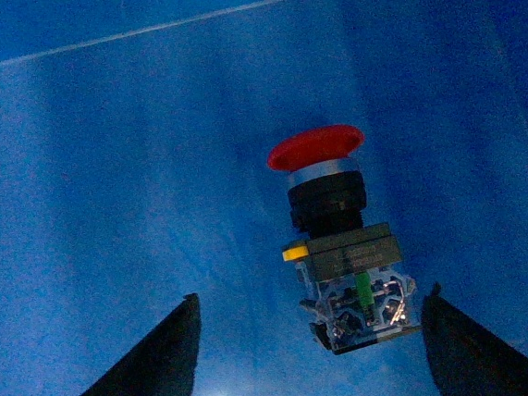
TCP centering move for the red push-button: 1.1cm right, then 2.3cm up
the red push-button approach-axis distance ahead of gripper: 6.7cm
